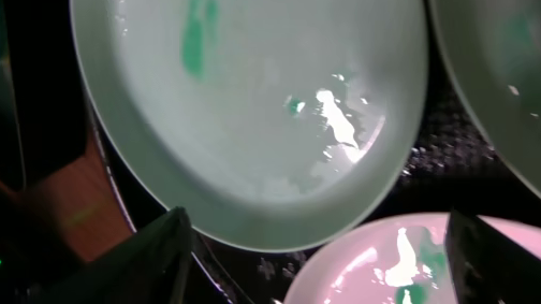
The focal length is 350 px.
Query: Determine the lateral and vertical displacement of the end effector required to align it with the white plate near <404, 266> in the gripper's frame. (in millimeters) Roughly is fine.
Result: right: 40 mm, then down: 55 mm
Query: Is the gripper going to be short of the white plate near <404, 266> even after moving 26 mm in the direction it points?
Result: yes
